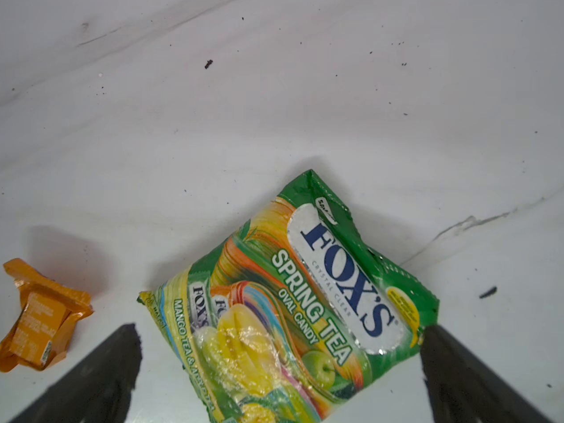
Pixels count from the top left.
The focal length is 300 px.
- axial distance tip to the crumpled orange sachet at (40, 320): 80mm.
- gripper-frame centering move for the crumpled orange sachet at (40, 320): Left: 167mm, down: 90mm.
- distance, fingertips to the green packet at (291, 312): 92mm.
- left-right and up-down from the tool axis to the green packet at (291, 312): Right: 7mm, down: 64mm.
